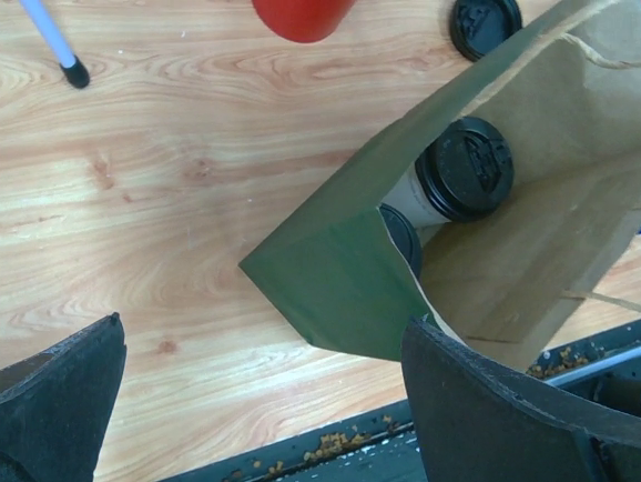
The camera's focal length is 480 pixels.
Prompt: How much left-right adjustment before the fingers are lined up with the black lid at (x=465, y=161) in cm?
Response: 15.9 cm to the right

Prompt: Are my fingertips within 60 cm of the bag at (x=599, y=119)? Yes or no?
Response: Yes

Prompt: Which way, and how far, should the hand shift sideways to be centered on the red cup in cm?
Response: 3.5 cm to the right

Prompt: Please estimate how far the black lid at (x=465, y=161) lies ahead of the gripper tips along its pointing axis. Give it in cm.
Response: ~22.9 cm

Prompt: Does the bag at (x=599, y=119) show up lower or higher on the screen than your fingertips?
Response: Higher

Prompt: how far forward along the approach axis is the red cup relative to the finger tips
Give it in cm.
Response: ~41.1 cm

